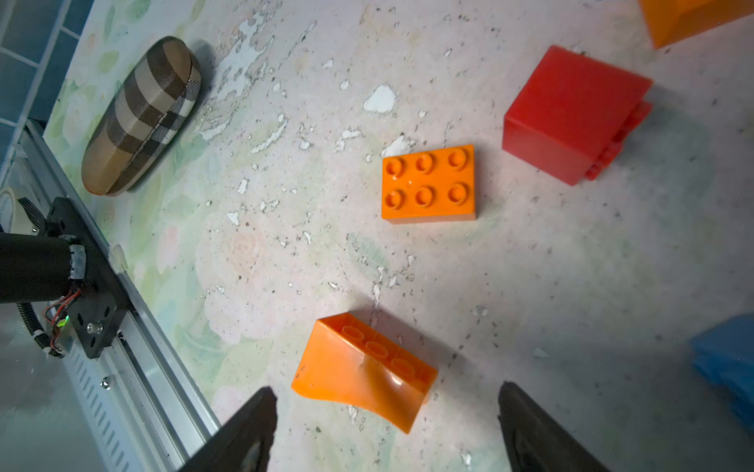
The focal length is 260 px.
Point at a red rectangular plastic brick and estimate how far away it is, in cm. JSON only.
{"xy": [577, 109], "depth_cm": 10.2}
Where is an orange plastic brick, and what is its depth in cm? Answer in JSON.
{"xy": [357, 369], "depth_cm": 12.8}
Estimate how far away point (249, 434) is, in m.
0.077
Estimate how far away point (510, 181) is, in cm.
13.8
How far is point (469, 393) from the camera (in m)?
0.136
